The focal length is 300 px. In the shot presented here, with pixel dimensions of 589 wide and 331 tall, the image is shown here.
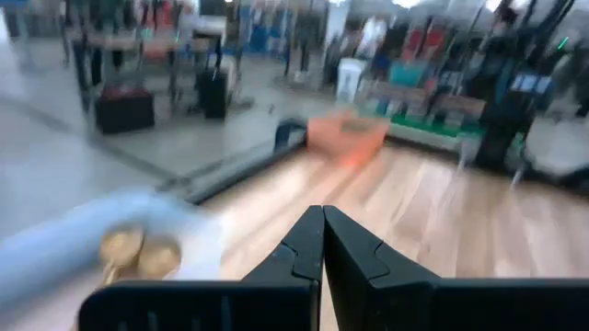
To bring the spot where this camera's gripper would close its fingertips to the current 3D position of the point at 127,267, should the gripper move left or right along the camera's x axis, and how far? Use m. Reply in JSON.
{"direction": "left", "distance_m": 0.172}

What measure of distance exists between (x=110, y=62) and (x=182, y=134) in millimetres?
1160

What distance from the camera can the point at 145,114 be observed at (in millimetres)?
3122

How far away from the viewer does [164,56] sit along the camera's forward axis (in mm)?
3738

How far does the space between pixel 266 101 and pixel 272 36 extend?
114.9cm

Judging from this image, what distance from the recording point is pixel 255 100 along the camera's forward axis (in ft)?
16.131

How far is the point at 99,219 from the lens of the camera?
279mm

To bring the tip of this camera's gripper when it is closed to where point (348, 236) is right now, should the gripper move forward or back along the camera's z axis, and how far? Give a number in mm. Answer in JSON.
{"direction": "back", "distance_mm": 31}

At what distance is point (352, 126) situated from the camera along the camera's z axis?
75.3 cm

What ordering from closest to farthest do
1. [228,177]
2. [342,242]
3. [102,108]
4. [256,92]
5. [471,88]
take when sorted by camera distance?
[342,242], [228,177], [471,88], [102,108], [256,92]

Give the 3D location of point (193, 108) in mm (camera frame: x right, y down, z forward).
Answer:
(-1320, -759, 3823)

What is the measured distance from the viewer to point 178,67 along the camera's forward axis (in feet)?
12.559

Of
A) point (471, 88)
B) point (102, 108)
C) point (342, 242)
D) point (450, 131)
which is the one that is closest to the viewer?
point (342, 242)

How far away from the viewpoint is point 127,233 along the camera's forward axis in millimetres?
287

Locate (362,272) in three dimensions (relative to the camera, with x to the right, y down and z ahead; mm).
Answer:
(14, 22, 62)

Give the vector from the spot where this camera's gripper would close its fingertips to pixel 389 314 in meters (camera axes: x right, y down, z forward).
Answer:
(0.006, 0.006, -0.060)

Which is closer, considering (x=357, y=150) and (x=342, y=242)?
(x=342, y=242)

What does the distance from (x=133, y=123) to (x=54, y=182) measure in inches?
45.85

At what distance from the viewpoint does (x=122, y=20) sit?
3.358 m

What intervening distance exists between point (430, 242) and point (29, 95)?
4691 mm

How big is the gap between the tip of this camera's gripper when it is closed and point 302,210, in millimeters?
326

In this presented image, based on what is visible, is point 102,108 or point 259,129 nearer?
point 102,108

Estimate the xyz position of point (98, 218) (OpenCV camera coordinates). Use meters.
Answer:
(-0.186, 0.047, 0.278)

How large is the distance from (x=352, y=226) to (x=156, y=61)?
4.239m

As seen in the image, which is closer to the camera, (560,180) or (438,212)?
(438,212)

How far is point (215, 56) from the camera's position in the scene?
4268 millimetres

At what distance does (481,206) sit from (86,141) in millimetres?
3202
